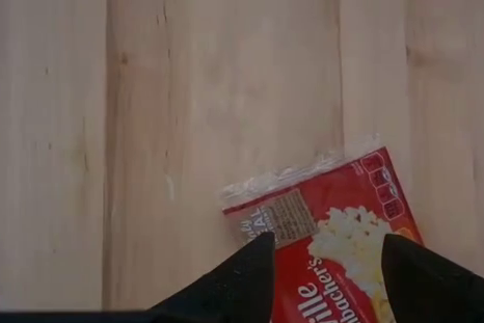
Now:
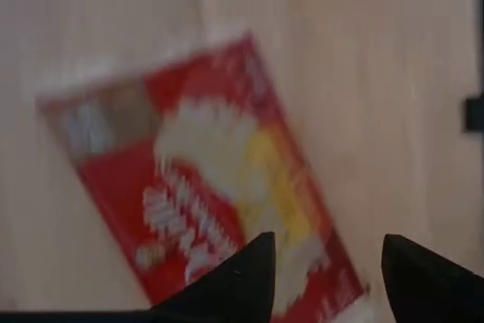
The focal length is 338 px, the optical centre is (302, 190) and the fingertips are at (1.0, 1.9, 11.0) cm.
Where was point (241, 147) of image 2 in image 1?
[378, 247]
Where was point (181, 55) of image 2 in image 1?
[327, 166]
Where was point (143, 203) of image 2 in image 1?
[298, 294]
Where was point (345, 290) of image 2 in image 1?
out of view
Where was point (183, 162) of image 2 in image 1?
[330, 261]
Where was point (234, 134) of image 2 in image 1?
[372, 235]
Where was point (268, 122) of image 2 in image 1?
[401, 223]
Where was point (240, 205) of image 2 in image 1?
[375, 301]
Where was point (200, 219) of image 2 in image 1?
[342, 312]
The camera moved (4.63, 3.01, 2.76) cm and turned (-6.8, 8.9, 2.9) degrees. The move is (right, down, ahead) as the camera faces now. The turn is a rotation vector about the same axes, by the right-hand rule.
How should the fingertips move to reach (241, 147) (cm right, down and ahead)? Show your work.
Match in image 1: (378, 247)
Lens distortion: small
Without the rotation = (378, 247) rotated by (6.8, -8.9, -2.9) degrees = (325, 203)
Shift in x = 325 − 241 = 84 px
Pixels from centre = 325 − 302 = 23 px
Depth = (focal length × move right − pixels from centre × move ahead) ÷ shift = (338 × 4.63 − 23 × 2.76) ÷ 84 = (1564.94 − 63.48) ÷ 84 = 1501.46 ÷ 84 = 17.9 cm
Right of the camera = (x − centre x) × depth ÷ focal length = (241 − 302) × 17.9 ÷ 338 = -3.2 cm
Down from the camera = (y − centre y) × depth ÷ focal length = (147 − 190) × 17.9 ÷ 338 = -2.3 cm
Offset = (right, down, depth) − fingertips = (-3.2, -2.3, 17.9) − (1.0, 1.9, 11.0) = (-4.2, -4.2, 6.9) cm
Between the fingers? no
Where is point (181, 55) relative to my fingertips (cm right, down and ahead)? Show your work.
Match in image 1: (327, 166)
Lens distortion: small
Without the rotation = (327, 166) rotated by (6.8, -8.9, -2.9) degrees = (272, 125)
Shift in x = 272 − 181 = 91 px
Pixels from centre = 272 − 302 = -30 px
Depth = (focal length × move right − pixels from centre × move ahead) ÷ shift = (338 × 4.63 − (-30) × 2.76) ÷ 91 = (1564.94 − (-82.8)) ÷ 91 = 1647.74 ÷ 91 = 18.1 cm
Right of the camera = (x − centre x) × depth ÷ focal length = (181 − 302) × 18.1 ÷ 338 = -6.5 cm
Down from the camera = (y − centre y) × depth ÷ focal length = (55 − 190) × 18.1 ÷ 338 = -7.2 cm
Offset = (right, down, depth) − fingertips = (-6.5, -7.2, 18.1) − (1.0, 1.9, 11.0) = (-7.5, -9.1, 7.1) cm
Between the fingers? no
